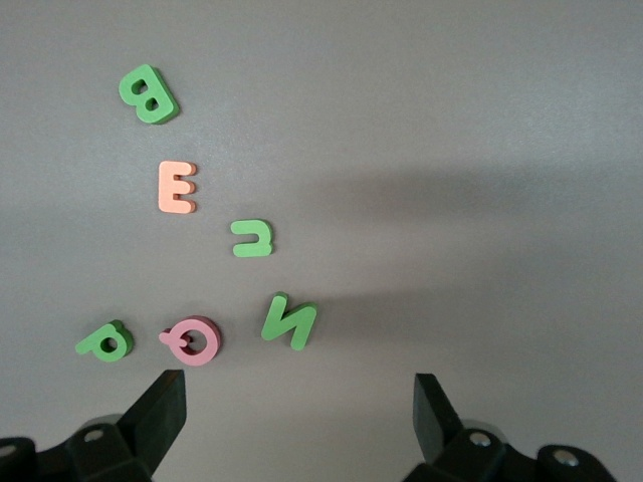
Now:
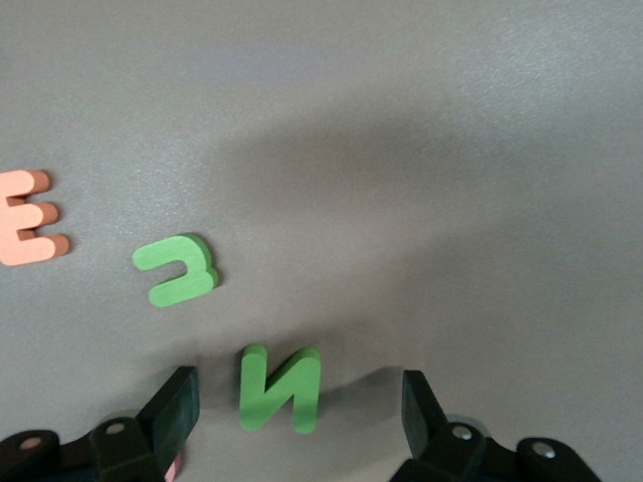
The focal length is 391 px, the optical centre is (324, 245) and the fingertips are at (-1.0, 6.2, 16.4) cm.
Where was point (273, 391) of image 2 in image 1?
[285, 320]
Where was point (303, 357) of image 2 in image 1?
[308, 306]
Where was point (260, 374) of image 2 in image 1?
[281, 309]
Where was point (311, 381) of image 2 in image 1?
[308, 321]
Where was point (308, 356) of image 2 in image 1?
[311, 307]
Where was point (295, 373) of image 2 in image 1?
[301, 314]
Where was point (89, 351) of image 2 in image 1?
[185, 270]
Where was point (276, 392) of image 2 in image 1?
[287, 322]
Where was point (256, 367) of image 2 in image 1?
[280, 304]
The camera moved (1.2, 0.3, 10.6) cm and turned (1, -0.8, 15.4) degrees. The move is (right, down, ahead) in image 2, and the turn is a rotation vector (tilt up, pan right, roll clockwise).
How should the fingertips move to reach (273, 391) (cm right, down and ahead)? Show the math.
Match in image 1: (285, 320)
Lens distortion: small
With the camera's turn undone = (285, 320) rotated by (-1, 0.8, -15.4) degrees = (313, 334)
Shift in y = 334 - 391 = -57 px
Pixels from centre = 334 - 245 = 89 px
Depth = (focal length · move down - pixels from centre · move ahead) / shift = (391 · 0.3 - 89 · 10.6) / (-57) = (117.3 - 943.4) / (-57) = -826.1 / (-57) = 14.5 cm
Right of the camera = (x - centre x) · depth / focal length = (273 - 324) · 14.5 / 391 = -1.9 cm
Down from the camera = (y - centre y) · depth / focal length = (391 - 245) · 14.5 / 391 = 5.4 cm
From the fingertips = (right, down, depth) - fingertips = (-1.9, 5.4, 14.5) - (-1.0, 6.2, 16.4) = (-0.9, -0.8, -1.9) cm
If I closed now, would that point be between the fingertips? yes
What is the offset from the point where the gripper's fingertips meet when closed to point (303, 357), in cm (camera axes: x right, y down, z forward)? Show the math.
Match in image 1: (308, 306)
Lens distortion: small
With the camera's turn undone = (308, 306) rotated by (-1, 0.8, -15.4) degrees = (331, 314)
Shift in y = 314 - 357 = -43 px
Pixels from centre = 314 - 245 = 69 px
Depth = (focal length · move down - pixels from centre · move ahead) / shift = (391 · 0.3 - 69 · 10.6) / (-43) = (117.3 - 731.4) / (-43) = -614.1 / (-43) = 14.3 cm
Right of the camera = (x - centre x) · depth / focal length = (303 - 324) · 14.3 / 391 = -0.8 cm
Down from the camera = (y - centre y) · depth / focal length = (357 - 245) · 14.3 / 391 = 4.1 cm
From the fingertips = (right, down, depth) - fingertips = (-0.8, 4.1, 14.3) - (-1.0, 6.2, 16.4) = (0.2, -2.1, -2.1) cm
If I closed now, would that point be between the fingertips? no
